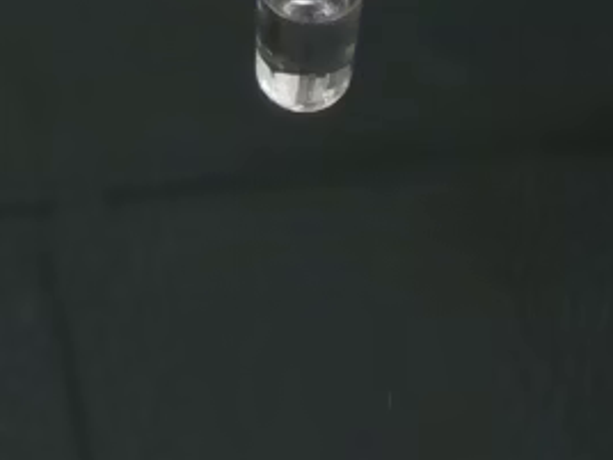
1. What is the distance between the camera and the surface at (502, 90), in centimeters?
Looks like 63.7 centimeters.
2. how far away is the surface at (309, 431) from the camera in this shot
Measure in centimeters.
I'd say 49.0 centimeters.
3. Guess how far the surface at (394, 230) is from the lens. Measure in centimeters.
Maybe 56.6 centimeters.
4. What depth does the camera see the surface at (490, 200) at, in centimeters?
Roughly 58.5 centimeters.
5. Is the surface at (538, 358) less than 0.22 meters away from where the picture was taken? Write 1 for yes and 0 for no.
0
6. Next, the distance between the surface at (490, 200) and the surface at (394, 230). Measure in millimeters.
Approximately 46 millimeters.
